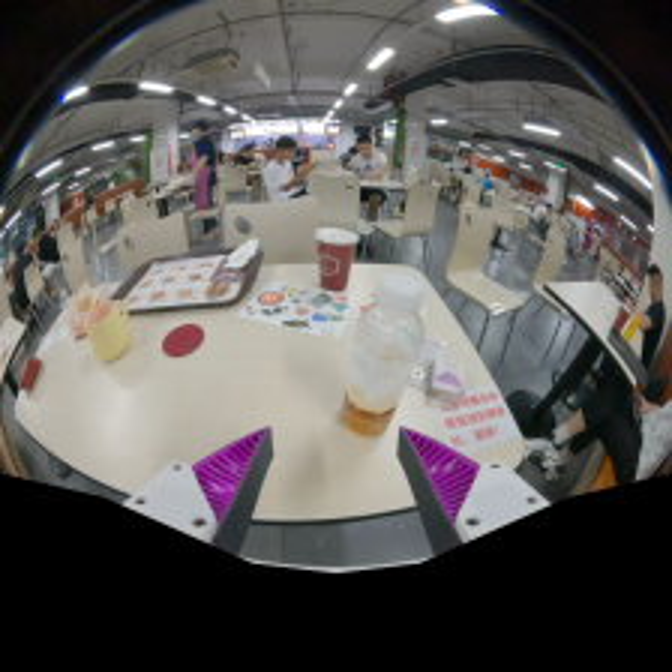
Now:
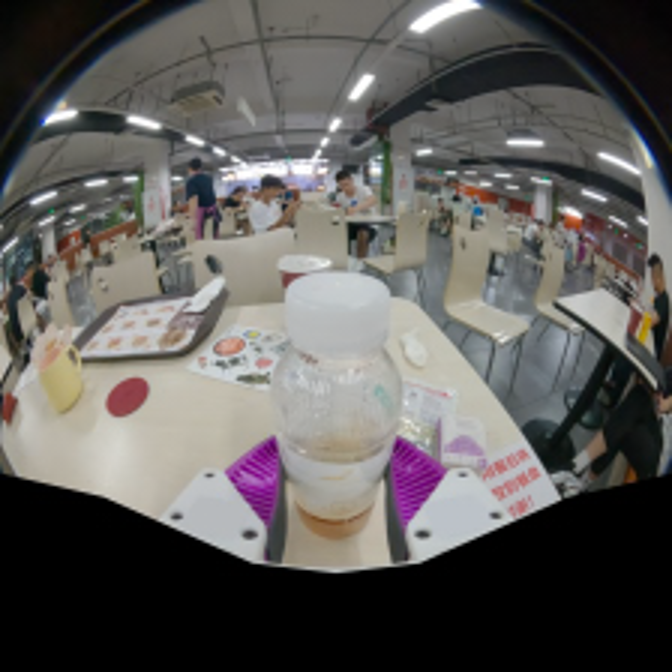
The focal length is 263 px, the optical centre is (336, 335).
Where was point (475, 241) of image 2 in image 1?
[481, 218]
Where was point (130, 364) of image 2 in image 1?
[179, 313]
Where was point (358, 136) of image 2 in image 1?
[373, 101]
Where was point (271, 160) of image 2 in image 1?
[282, 118]
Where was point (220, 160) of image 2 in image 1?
[230, 118]
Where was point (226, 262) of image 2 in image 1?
[254, 224]
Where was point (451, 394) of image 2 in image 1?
[443, 344]
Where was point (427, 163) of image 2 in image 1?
[441, 132]
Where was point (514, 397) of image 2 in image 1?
[504, 367]
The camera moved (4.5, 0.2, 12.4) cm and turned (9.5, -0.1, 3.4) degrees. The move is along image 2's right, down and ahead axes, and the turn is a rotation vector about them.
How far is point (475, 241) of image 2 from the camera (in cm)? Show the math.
Match in image 1: (481, 218)
Lens distortion: too large to triangulate
Depth by eye ≈ 124.1 cm
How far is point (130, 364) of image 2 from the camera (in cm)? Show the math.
Match in image 1: (179, 313)
Lens distortion: too large to triangulate
Depth by eye ≈ 37.2 cm
